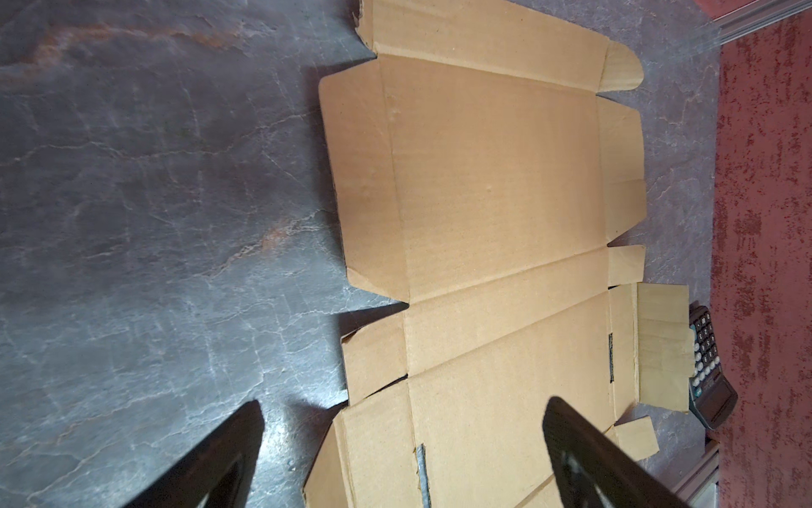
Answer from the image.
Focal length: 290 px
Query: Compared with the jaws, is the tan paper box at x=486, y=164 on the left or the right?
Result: Going by the photo, right.
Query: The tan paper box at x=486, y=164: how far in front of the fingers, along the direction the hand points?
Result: The tan paper box at x=486, y=164 is 18.2 centimetres ahead.
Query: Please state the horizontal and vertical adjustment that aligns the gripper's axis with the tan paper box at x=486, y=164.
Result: You'd move 7.0 centimetres right and 4.1 centimetres up.
